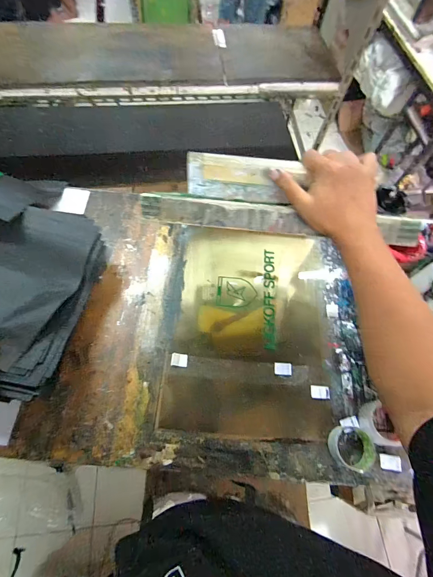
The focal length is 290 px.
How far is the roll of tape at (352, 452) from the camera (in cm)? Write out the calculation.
Endpoints: (328, 449), (375, 449)
Physical span ≈ 10.2 cm
Span in pixels = 375 - 328 = 47 px
Distance from the camera = focal length · physical span / span in pixels = 290 · 10.2 / 47 = 62.9 cm
